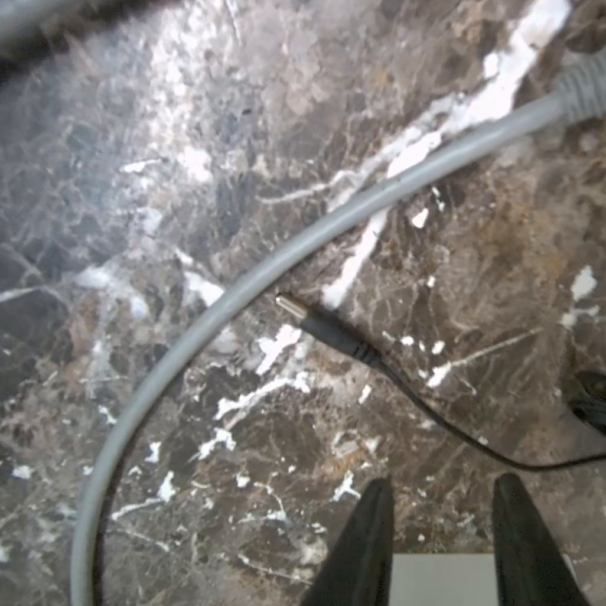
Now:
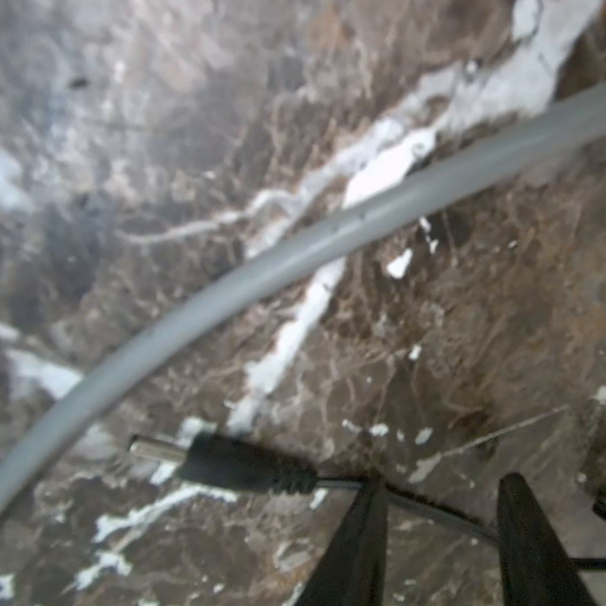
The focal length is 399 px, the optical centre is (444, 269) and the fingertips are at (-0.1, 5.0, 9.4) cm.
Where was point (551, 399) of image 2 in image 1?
[528, 322]
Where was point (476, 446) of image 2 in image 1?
[475, 358]
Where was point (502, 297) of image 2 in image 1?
[488, 242]
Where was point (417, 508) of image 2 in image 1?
[434, 409]
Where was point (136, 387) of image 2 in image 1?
[257, 297]
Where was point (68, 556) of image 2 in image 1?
[196, 430]
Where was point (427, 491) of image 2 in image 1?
[441, 394]
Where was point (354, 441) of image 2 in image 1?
[390, 348]
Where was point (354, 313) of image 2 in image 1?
[391, 251]
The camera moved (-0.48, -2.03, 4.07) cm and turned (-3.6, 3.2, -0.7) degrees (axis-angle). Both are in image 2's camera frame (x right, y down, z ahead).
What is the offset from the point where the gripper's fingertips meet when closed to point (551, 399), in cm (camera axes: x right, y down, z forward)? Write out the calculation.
Same point in image 1: (528, 322)
Lens distortion: small
With the camera's turn undone = (528, 322) rotated by (3.6, -3.2, 0.7) degrees = (504, 297)
Parallax in y = 297 - 399 = -102 px
Pixels from centre = 297 - 269 = 28 px
Depth = (focal length × move down - pixels from centre × move ahead) / parallax = (399 × (-2.03) - 28 × 4.07) / (-102) = (-809.97 - 113.96) / (-102) = -923.93 / (-102) = 9.1 cm
Right of the camera ≈ 2.4 cm
Down from the camera ≈ 2.8 cm
Offset = (right, down, depth) - fingertips = (2.4, 2.8, 9.1) - (-0.1, 5.0, 9.4) = (2.5, -2.2, -0.3) cm
Between the fingers? no
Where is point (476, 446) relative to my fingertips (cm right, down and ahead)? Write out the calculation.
Same point in image 1: (475, 358)
Lens distortion: small
With the camera's turn undone = (475, 358) rotated by (3.6, -3.2, 0.7) degrees = (451, 332)
Parallax in y = 332 - 446 = -114 px
Pixels from centre = 332 - 269 = 63 px
Depth = (focal length × move down - pixels from centre × move ahead) / parallax = (399 × (-2.03) - 63 × 4.07) / (-114) = (-809.97 - 256.41) / (-114) = -1066.38 / (-114) = 9.4 cm
Right of the camera ≈ 0.8 cm
Down from the camera ≈ 3.9 cm
Offset = (right, down, depth) - fingertips = (0.8, 3.9, 9.4) - (-0.1, 5.0, 9.4) = (0.9, -1.1, 0.0) cm
Between the fingers? maybe
